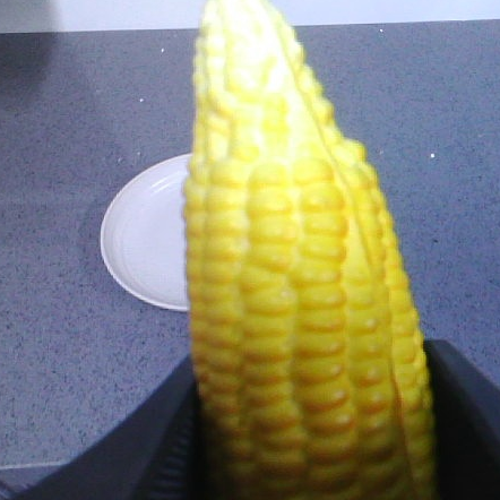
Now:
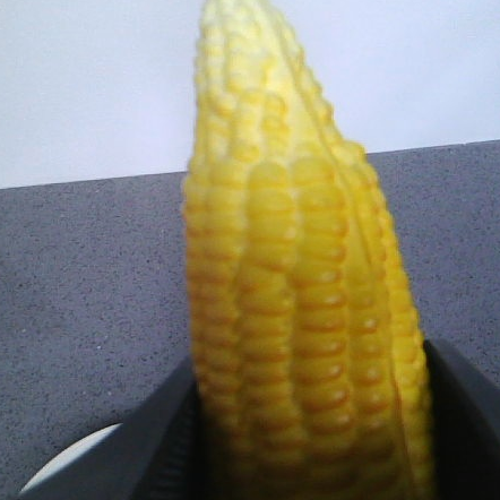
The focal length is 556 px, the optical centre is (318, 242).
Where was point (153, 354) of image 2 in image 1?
hidden
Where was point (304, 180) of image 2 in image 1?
moved
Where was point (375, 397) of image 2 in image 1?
moved
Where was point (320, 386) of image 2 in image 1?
moved
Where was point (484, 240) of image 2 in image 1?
[470, 79]
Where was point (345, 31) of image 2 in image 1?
out of view
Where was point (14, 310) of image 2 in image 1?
[116, 100]
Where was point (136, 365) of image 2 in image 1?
hidden
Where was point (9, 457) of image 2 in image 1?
[116, 177]
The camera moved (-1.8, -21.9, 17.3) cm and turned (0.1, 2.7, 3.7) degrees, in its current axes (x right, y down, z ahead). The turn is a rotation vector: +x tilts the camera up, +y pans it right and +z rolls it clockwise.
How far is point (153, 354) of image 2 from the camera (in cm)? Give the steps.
Same point in image 1: hidden, so can't triangulate
Estimated depth ≈ 48.1 cm
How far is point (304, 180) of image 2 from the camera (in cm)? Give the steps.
Same point in image 1: it moved, so can't triangulate
Estimated depth ≈ 9.3 cm
